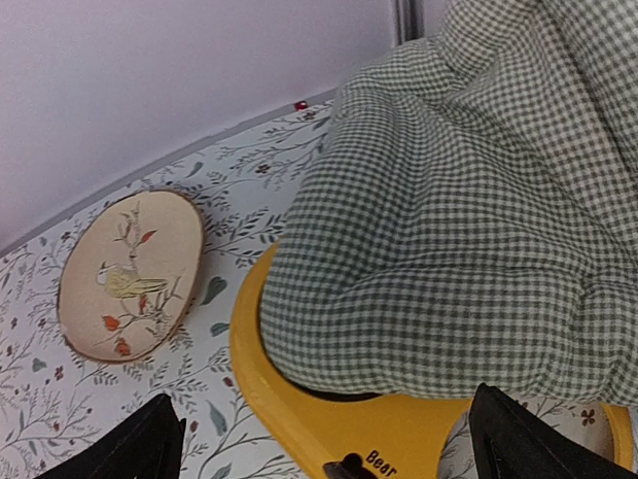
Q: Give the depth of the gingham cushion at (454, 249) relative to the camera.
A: Close to 194 mm.
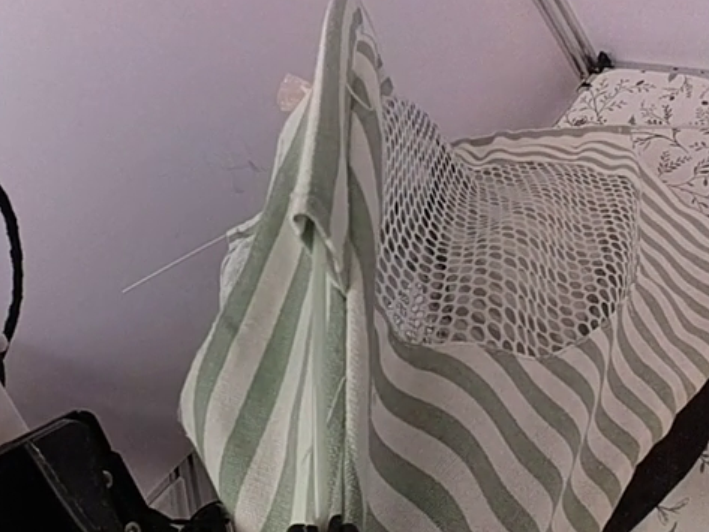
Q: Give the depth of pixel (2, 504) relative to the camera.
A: Close to 123 mm.
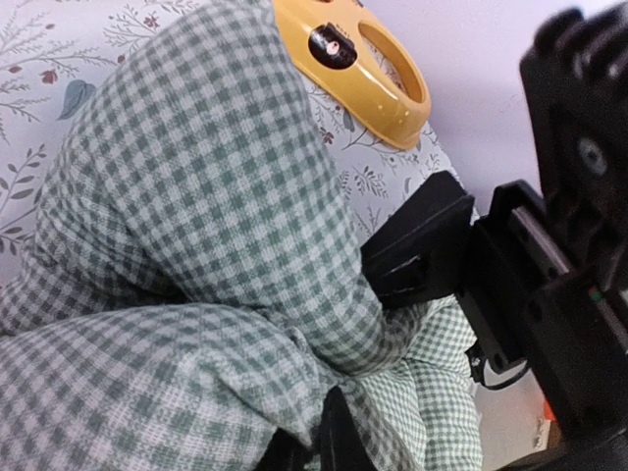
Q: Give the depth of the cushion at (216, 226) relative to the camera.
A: Close to 87 mm.
